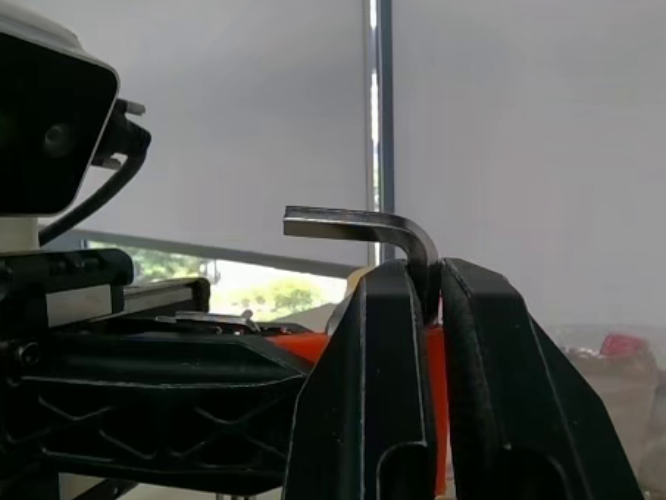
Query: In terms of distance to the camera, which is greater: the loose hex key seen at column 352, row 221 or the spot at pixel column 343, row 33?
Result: In this photo, of the loose hex key seen at column 352, row 221 and the spot at pixel column 343, row 33, the more distant one is the spot at pixel column 343, row 33.
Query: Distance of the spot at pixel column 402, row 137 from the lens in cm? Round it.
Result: From the lens, the spot at pixel column 402, row 137 is about 83 cm away.
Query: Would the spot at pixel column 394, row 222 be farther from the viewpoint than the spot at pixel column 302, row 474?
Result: Yes.
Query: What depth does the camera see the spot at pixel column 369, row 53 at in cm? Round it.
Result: The distance between the lens and the spot at pixel column 369, row 53 is 83 cm.
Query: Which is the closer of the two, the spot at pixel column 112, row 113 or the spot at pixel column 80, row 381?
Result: Of the spot at pixel column 112, row 113 and the spot at pixel column 80, row 381, the lower depth value goes to the spot at pixel column 80, row 381.
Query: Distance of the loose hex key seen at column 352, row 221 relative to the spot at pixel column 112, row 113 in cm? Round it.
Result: The actual distance between the spot at pixel column 112, row 113 and the loose hex key seen at column 352, row 221 is close to 8 cm.
